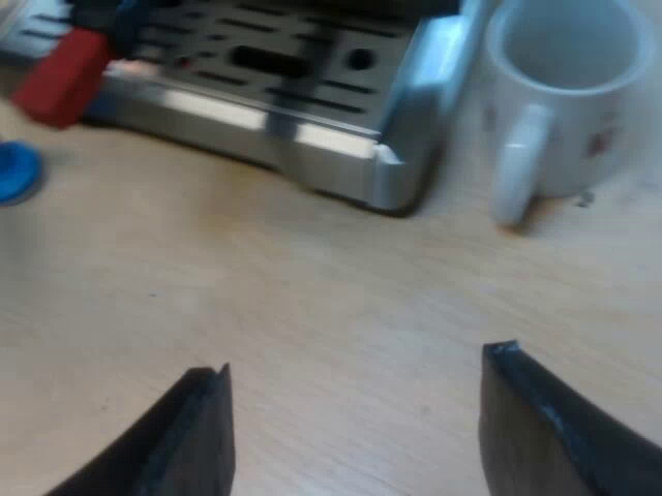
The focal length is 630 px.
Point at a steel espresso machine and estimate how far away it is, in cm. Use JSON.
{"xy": [329, 93], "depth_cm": 38.3}
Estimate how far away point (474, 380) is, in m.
0.352
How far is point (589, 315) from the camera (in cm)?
36.2
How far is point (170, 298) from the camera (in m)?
0.397
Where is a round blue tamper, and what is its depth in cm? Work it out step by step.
Position in the image: (19, 159)
Edges: (20, 142), (20, 198)
Size in pixels = 198 - 142 = 56 px
True size ≈ 4.1 cm
Distance from the camera = focal length × true size / size in pixels = 630 × 4.1 / 56 = 46.1 cm
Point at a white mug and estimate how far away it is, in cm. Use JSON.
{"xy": [569, 59], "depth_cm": 38.2}
